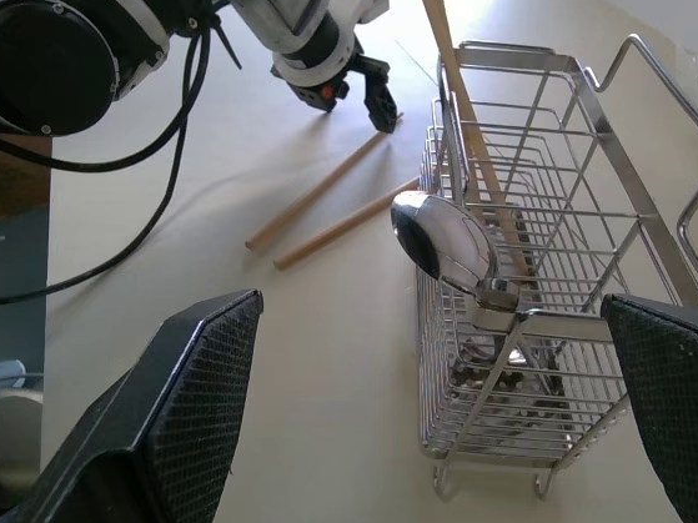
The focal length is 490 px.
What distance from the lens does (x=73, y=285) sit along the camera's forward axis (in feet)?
1.130

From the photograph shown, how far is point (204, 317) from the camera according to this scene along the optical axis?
0.079 metres

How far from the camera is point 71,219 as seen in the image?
15.32 inches

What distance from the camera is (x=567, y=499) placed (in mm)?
248

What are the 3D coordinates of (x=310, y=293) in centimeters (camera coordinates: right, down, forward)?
(-2.7, 2.3, 34.5)

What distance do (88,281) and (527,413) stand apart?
300mm

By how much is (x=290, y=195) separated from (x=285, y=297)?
11.1 cm

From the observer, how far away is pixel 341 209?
0.409 meters

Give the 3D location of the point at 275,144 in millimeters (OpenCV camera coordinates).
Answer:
(-69, -111, 469)

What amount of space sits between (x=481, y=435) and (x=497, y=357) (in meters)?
0.072

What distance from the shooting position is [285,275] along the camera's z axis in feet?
1.167

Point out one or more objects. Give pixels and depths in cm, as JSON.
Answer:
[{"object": "shiny metal spoon", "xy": [445, 240], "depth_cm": 15.9}]

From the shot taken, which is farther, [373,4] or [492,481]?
[373,4]

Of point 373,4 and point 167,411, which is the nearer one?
point 167,411

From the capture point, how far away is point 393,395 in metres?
0.291

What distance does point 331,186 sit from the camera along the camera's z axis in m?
0.429

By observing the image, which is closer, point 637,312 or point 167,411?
point 167,411

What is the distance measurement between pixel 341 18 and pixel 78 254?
268 mm
